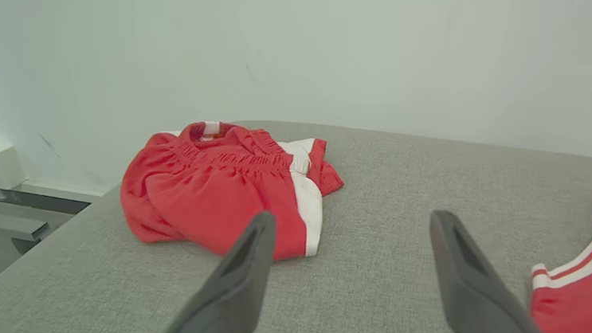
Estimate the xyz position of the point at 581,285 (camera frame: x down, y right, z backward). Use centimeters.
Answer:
(7.6, 18.4, -21.9)

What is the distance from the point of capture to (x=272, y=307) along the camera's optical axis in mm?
237

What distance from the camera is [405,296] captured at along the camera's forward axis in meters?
0.233

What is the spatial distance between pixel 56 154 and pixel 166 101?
0.309m

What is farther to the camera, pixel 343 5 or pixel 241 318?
pixel 343 5

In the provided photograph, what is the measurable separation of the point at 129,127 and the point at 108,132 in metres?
0.051

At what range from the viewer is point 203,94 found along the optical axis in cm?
72.0

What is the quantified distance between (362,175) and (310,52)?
332 mm

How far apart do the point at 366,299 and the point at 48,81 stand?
0.798 metres

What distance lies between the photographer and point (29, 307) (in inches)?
10.39

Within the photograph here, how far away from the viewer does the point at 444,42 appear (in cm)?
57.6

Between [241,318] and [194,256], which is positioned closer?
[241,318]

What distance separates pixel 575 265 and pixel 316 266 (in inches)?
7.16

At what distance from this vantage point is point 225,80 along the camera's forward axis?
0.699m

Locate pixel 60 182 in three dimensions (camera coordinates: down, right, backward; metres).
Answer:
(0.037, -0.507, -0.901)

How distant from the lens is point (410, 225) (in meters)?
0.294

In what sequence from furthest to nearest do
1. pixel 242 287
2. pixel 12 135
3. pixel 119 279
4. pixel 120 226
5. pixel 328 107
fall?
pixel 12 135, pixel 328 107, pixel 120 226, pixel 119 279, pixel 242 287

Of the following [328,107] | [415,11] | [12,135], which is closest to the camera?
[415,11]

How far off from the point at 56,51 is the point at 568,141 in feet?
2.955

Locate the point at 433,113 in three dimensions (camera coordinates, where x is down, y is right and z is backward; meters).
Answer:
(-0.087, 0.223, -0.618)

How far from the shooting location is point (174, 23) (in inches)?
27.00

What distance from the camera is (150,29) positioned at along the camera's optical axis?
27.66 inches

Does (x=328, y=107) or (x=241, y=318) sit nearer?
(x=241, y=318)
